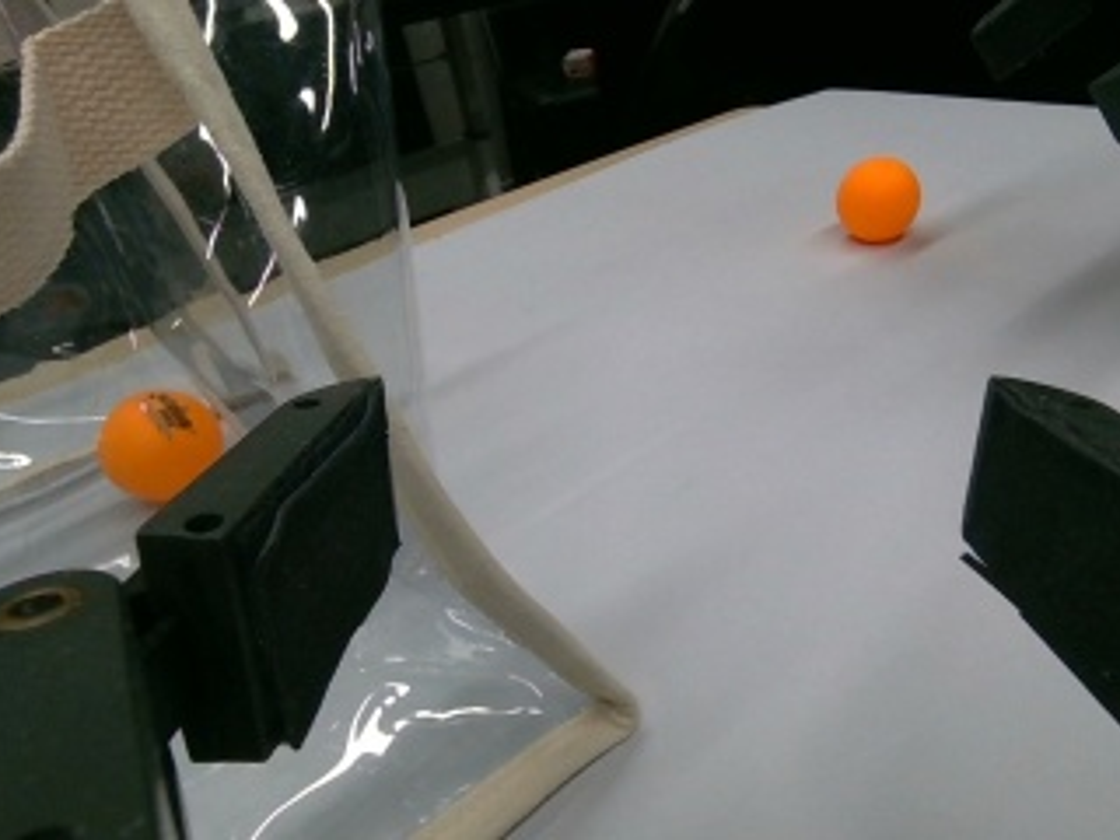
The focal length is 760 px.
shallower of the inner ball near 162,442 and the loose ball near 876,197 ... The inner ball
the loose ball near 876,197 grasp width ... 4.0 cm
